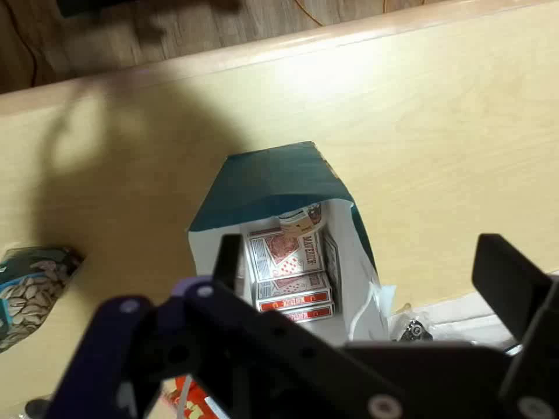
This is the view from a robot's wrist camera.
What is the depth value of the surface at (396, 228)? No need to be exact. Tell me briefly.
=> Close to 58 centimetres.
How far is the surface at (187, 370) from me, looking through this camera? No need to be exact. Tell me briefly.
=> Approximately 12 centimetres.
camera to the surface at (454, 317) distance pls
No need to be exact. Answer in a sentence.
=> The surface at (454, 317) sits about 62 centimetres away.
